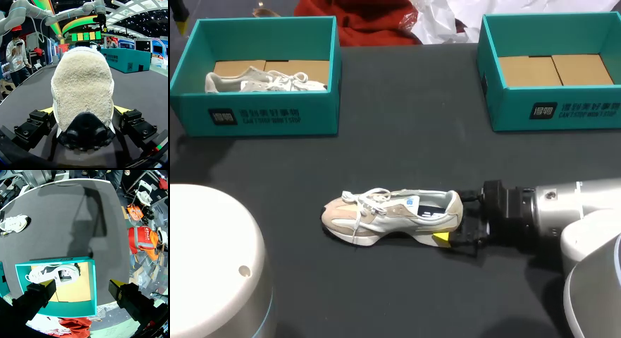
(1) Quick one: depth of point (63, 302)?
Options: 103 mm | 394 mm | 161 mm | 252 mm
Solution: 394 mm
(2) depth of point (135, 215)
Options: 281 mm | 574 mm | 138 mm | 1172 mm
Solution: 1172 mm
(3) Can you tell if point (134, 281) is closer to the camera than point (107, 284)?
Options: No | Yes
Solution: No
